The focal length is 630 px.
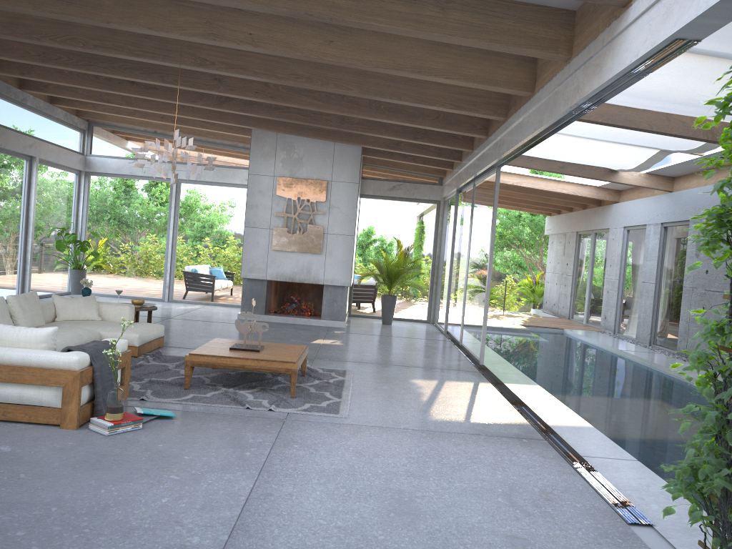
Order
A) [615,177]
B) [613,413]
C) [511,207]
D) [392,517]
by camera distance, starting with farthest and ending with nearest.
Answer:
[511,207] > [615,177] > [613,413] > [392,517]

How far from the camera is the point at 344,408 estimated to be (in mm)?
5676

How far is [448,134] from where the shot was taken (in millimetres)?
9846

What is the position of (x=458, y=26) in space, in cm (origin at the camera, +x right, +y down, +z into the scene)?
(75, -202, 515)

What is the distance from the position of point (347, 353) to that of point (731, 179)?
6693 millimetres

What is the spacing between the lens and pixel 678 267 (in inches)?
470

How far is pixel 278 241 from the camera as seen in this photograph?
11647 millimetres

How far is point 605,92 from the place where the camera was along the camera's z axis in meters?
4.66

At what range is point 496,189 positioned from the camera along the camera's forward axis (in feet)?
28.3

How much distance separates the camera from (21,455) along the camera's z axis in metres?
3.89

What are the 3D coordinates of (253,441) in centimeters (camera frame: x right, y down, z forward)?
(-81, 120, 454)

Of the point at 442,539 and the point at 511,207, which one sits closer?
the point at 442,539

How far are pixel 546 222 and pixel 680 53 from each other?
17515mm

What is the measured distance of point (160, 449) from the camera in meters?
4.20

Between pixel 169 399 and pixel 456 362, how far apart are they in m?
4.44

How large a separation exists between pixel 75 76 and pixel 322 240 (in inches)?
190

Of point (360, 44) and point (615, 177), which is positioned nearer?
point (360, 44)

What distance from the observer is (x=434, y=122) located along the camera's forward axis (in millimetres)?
8681

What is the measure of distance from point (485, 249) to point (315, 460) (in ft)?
18.0

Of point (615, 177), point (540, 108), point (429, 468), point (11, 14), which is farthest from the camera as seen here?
point (615, 177)

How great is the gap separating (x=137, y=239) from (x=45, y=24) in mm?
6837

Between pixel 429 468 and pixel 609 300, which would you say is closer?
pixel 429 468

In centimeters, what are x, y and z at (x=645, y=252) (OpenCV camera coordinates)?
(584, -46, 1326)
